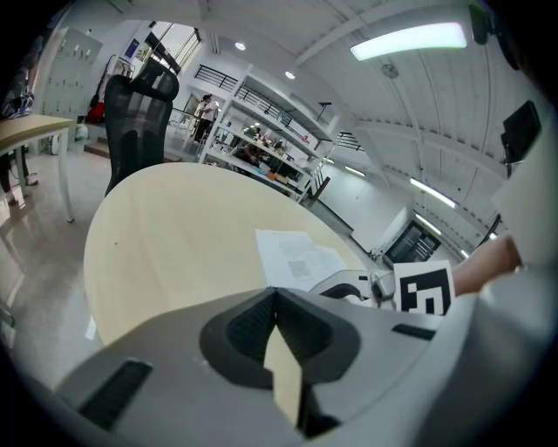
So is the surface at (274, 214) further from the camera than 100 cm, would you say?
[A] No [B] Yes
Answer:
[A] No
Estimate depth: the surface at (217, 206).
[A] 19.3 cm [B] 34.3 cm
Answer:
[B] 34.3 cm
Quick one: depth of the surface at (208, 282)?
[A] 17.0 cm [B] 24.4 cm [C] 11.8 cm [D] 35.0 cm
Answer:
[A] 17.0 cm
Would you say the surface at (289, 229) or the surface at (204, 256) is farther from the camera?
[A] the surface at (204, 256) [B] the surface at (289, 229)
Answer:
[B] the surface at (289, 229)
